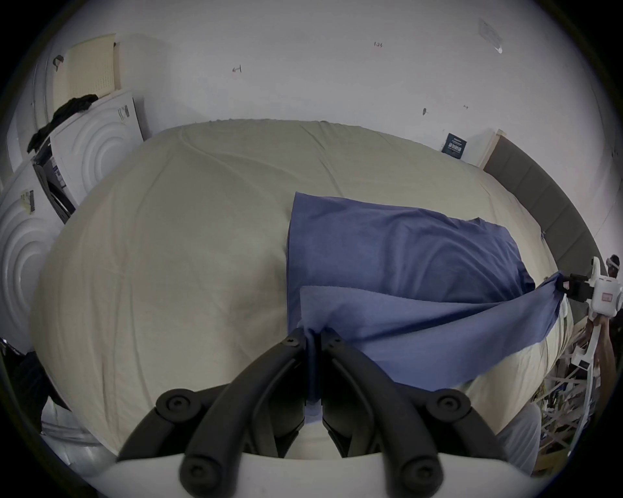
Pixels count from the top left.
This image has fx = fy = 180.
depth difference (the spot at pixel (346, 114) farther than the spot at pixel (264, 206))	46.3 cm
range to the spot at pixel (259, 164)	38.0 cm
the spot at pixel (152, 292) distance from viewpoint	18.4 cm
the spot at pixel (267, 189) vs the spot at pixel (357, 246) nearer	The spot at pixel (357, 246)
viewer distance to the spot at pixel (424, 194)	39.5 cm
distance the spot at pixel (357, 246) to the spot at pixel (264, 206)	16.2 cm
